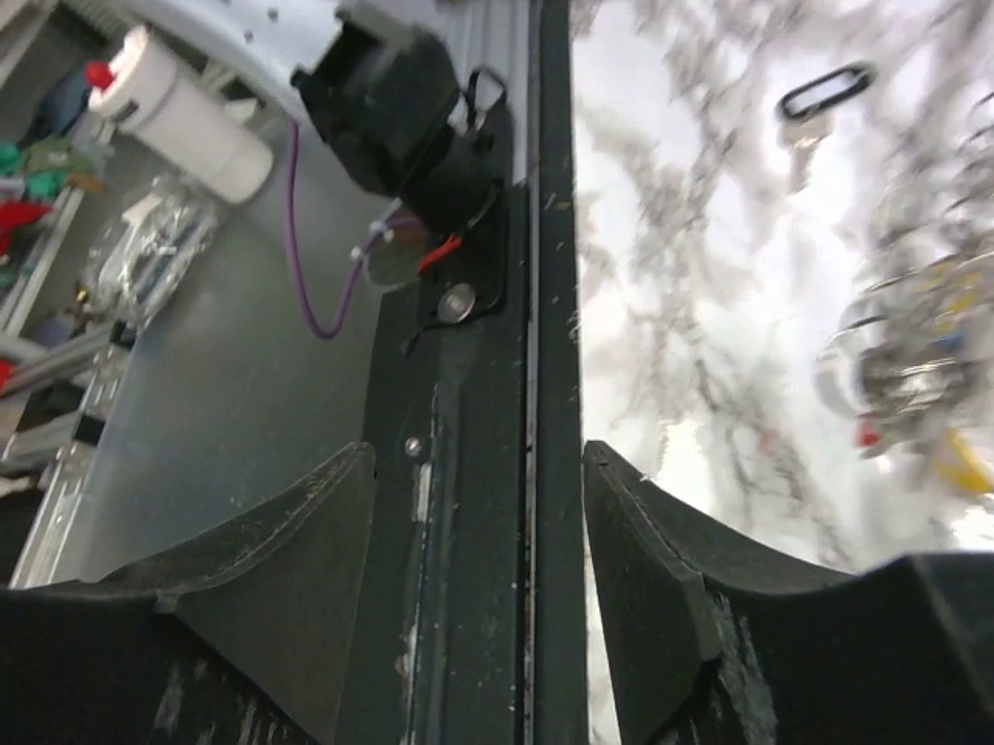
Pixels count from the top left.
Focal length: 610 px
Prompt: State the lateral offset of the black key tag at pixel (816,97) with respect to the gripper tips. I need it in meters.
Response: Estimate: 0.185 meters to the right.

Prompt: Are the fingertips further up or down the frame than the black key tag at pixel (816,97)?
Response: The fingertips are further down in the frame.

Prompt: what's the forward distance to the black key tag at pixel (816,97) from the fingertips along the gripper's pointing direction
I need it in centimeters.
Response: The black key tag at pixel (816,97) is 25.5 centimeters ahead.

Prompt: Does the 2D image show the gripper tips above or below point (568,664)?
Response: The gripper tips appear above point (568,664) in the 2D image.

